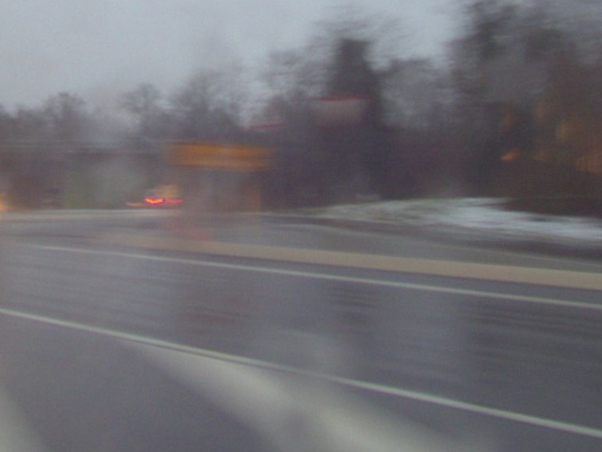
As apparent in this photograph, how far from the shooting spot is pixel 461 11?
40244 millimetres

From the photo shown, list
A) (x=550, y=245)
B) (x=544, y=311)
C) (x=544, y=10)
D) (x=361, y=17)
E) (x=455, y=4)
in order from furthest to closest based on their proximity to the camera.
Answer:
(x=455, y=4) → (x=544, y=10) → (x=550, y=245) → (x=361, y=17) → (x=544, y=311)

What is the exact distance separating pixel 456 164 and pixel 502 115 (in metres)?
3.08

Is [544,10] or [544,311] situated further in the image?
[544,10]

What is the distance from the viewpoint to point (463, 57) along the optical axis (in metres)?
41.5

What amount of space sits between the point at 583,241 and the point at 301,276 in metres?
15.4

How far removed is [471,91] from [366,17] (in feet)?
78.3

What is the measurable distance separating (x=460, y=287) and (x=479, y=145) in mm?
31217

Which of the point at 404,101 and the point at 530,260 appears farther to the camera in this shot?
the point at 404,101

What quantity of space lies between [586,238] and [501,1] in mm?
17993

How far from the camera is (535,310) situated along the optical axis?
9141mm

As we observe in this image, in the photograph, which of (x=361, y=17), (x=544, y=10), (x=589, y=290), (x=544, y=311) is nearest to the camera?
(x=544, y=311)

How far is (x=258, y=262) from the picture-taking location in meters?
12.4

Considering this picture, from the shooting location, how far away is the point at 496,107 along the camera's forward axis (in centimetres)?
4077

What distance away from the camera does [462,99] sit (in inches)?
1619

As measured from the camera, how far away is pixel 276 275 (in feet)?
36.9

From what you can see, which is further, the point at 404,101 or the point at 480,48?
the point at 480,48

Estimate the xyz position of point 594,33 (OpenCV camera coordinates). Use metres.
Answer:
(8.61, -5.63, 25.63)

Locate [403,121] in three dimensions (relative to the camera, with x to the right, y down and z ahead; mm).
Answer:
(1933, -1965, 16055)

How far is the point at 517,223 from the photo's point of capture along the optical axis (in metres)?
29.9

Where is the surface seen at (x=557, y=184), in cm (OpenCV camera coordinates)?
(828, -139, 2847)

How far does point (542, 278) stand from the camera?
1046 centimetres

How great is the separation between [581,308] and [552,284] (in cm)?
58
